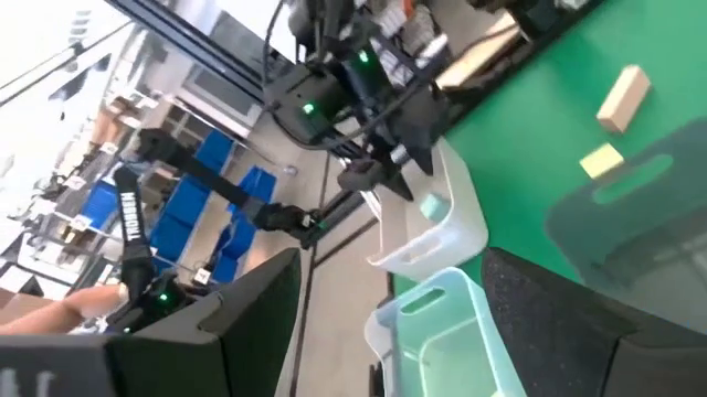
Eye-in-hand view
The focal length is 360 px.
### Suppose a check flags an error unless the block at (632, 86) sits right of the gripper from the camera's view. Would the check pass? Format: JSON
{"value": "yes"}

### Sliding the camera sideways to get the block at (632, 86) out of the shot quickest, which way should it move, left or right? Format: JSON
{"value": "left"}

